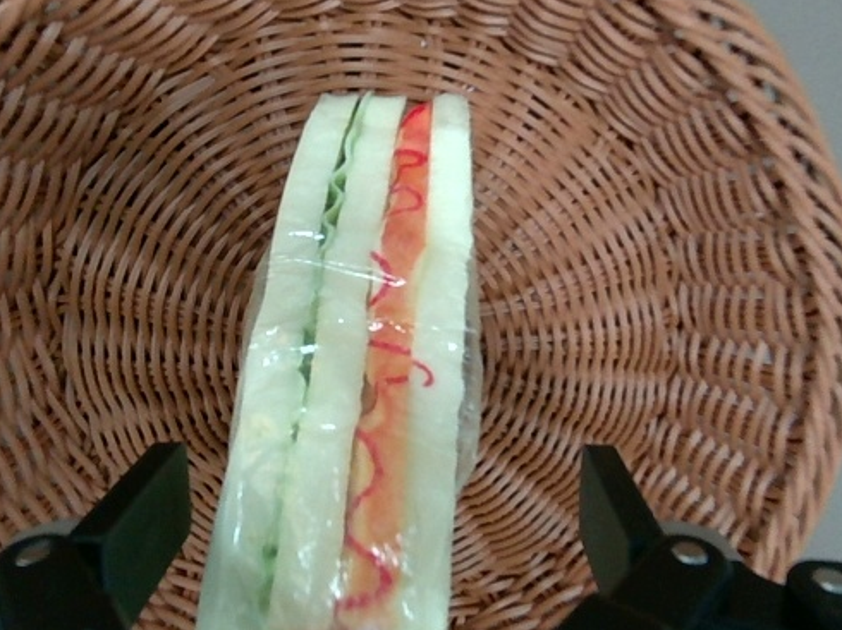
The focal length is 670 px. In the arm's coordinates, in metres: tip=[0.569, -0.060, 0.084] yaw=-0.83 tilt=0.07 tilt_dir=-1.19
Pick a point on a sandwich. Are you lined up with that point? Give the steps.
Sandwich: pixel (365, 388)
Going straight down, the gripper lands at: (390, 455)
Gap right in the picture ≈ -0.005 m
Gap up in the picture ≈ 0.023 m
Picture right, in the arm's axes = (cos(yaw), sin(yaw)) = (cos(-0.83), sin(-0.83)) = (0.675, -0.738)
Picture up, in the arm's axes = (-sin(yaw), cos(yaw)) = (0.738, 0.675)
Move = gap right * picture right + gap up * picture up = -0.005 * (0.675, -0.738) + 0.023 * (0.738, 0.675) = (0.014, 0.019) m
Goal = tip + move = (0.569, -0.060) + (0.014, 0.019) = (0.583, -0.041) m
Length of the move = sqrt(0.014^2 + 0.019^2) = 0.024 m
Lined up (within 0.02 m)? 0.024 >= 0.02, so no
